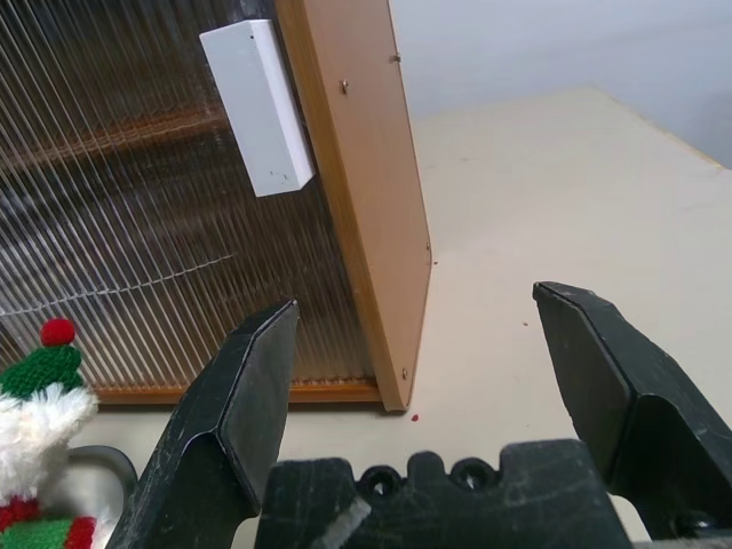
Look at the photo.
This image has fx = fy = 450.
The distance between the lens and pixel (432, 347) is 25.3 cm.
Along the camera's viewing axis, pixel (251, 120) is 17.0 cm out.
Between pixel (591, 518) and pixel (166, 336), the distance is 23.9 cm.
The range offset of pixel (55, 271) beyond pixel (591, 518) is 18.9 cm.
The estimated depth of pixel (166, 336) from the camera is 24.9 cm.
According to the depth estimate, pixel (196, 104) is 18.3 cm from the camera.
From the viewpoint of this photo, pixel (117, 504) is 18.7 cm away.
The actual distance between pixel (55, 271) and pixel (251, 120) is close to 15.4 cm.
